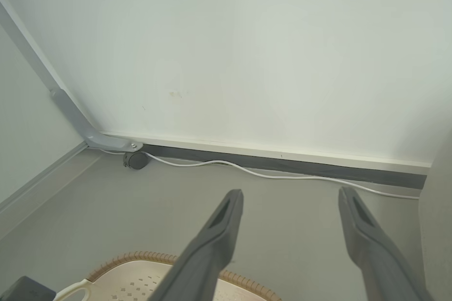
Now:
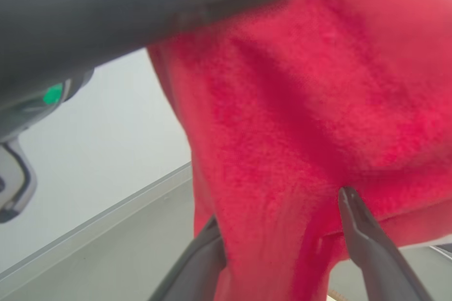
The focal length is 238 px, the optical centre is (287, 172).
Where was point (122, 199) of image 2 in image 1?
out of view
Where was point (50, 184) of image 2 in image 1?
out of view
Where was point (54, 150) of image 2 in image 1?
out of view
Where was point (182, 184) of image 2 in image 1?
[31, 193]
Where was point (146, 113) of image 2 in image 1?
out of view
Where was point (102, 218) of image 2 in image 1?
out of view
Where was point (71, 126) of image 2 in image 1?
out of view
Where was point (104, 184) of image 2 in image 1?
out of view
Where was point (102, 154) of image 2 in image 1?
out of view
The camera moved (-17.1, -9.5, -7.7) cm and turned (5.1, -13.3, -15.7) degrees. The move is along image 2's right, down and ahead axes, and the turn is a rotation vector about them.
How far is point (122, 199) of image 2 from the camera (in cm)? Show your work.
Same point in image 1: out of view, so can't triangulate
Depth by eye ~ 71.2 cm
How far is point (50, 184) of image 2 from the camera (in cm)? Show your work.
Same point in image 1: out of view, so can't triangulate
Depth by eye ~ 55.2 cm
